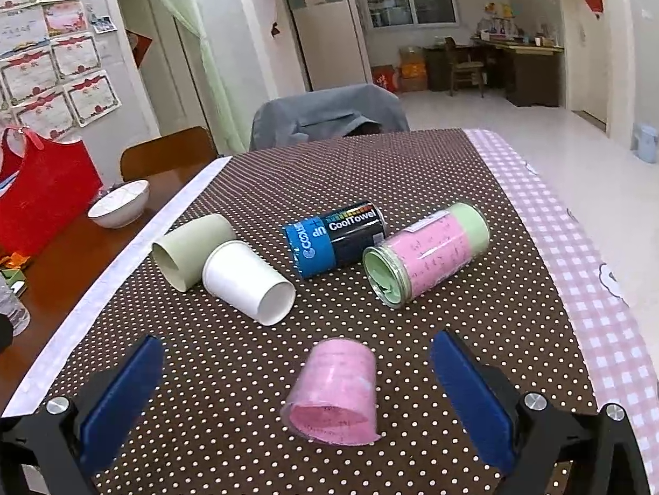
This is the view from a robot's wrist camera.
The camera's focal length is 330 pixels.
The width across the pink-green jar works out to 6.3 centimetres.
